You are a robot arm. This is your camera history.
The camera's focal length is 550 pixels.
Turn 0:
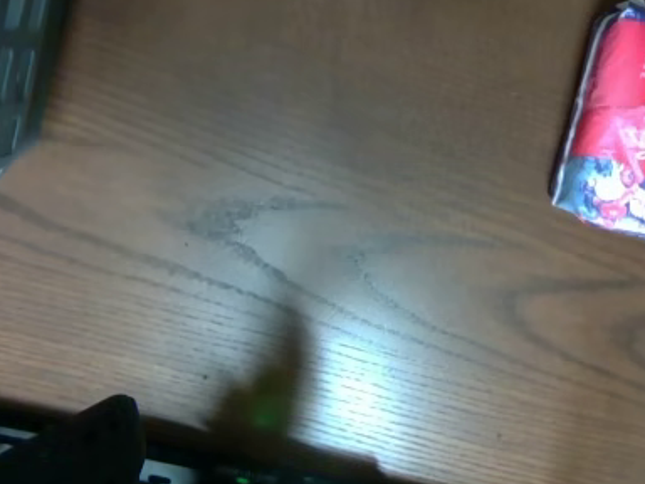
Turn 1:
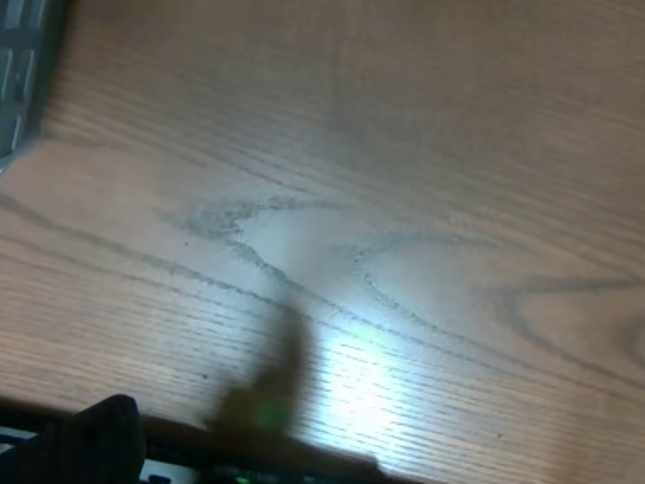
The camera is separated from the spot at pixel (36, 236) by 0.38 metres.
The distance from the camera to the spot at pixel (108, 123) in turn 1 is 0.36 metres.
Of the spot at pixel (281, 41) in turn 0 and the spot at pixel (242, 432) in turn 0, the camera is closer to the spot at pixel (281, 41) in turn 0.
